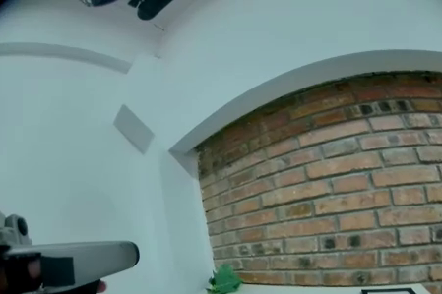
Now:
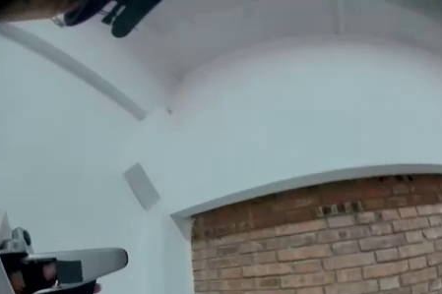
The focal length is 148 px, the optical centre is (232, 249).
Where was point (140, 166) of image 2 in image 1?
[126, 108]
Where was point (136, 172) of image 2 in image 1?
[124, 116]
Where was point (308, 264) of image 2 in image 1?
[351, 179]
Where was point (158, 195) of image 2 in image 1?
[152, 132]
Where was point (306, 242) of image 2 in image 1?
[345, 150]
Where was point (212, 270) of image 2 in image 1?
[225, 207]
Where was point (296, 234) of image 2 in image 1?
[330, 140]
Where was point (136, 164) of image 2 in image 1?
[122, 107]
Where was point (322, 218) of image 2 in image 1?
[362, 119]
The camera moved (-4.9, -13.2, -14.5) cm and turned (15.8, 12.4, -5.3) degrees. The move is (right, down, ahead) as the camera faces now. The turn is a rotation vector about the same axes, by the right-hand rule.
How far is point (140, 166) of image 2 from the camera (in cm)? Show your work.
Match in image 1: (126, 108)
Lens distortion: too large to triangulate
Depth ≈ 60.1 cm
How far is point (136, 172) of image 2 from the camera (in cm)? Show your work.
Match in image 1: (124, 116)
Lens distortion: too large to triangulate
Depth ≈ 62.2 cm
